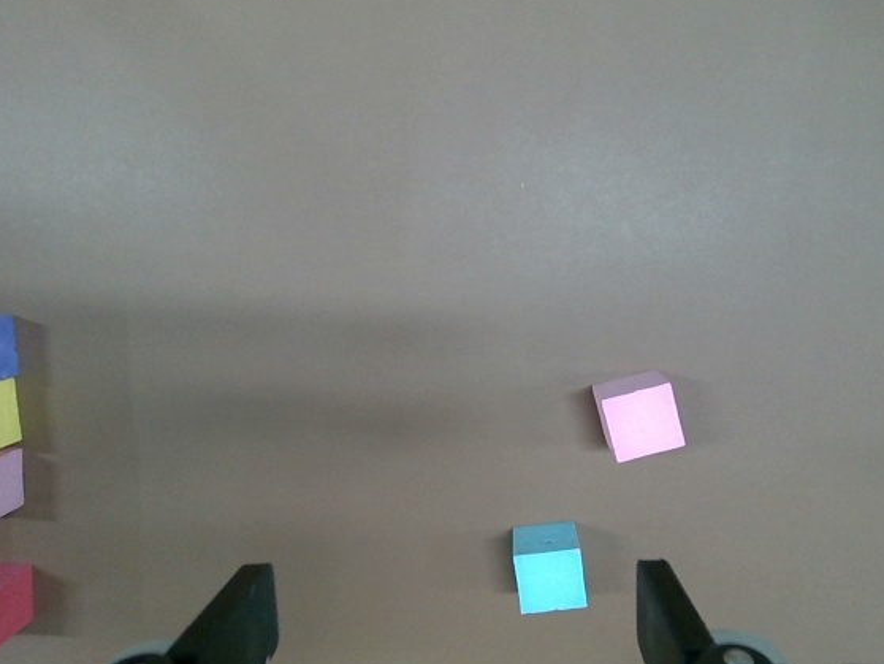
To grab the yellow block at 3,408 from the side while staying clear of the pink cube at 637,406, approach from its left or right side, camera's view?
left
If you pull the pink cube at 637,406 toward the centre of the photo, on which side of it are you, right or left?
left
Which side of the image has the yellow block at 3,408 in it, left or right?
left
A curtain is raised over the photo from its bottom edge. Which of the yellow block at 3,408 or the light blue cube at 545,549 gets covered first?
the light blue cube
